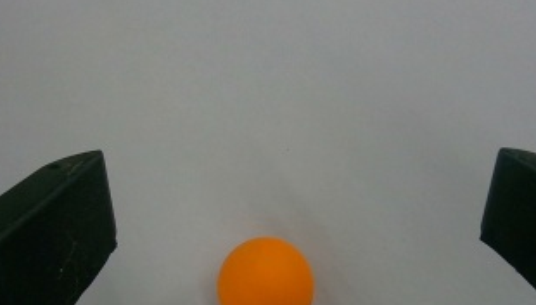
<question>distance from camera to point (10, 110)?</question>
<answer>219 millimetres.</answer>
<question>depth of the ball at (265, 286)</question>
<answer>142 millimetres.</answer>
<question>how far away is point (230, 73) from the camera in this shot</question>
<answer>234 millimetres.</answer>
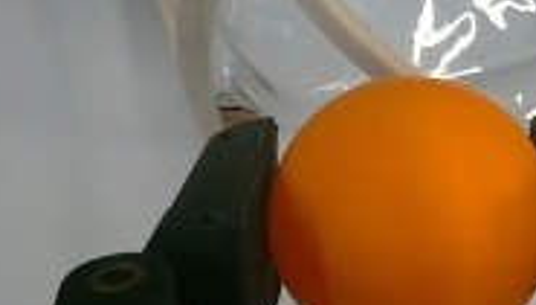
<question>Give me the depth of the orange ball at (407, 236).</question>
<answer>83 millimetres.</answer>
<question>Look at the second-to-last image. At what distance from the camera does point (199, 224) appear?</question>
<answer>186 millimetres.</answer>
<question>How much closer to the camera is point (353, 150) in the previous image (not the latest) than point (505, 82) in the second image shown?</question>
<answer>104 millimetres.</answer>
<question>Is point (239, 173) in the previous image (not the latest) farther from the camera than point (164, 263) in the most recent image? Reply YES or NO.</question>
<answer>YES.</answer>
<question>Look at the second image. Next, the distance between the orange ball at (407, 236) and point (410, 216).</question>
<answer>3 millimetres.</answer>
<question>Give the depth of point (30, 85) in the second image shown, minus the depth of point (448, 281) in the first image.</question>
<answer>171 millimetres.</answer>
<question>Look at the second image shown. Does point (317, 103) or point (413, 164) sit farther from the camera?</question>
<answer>Point (317, 103).</answer>
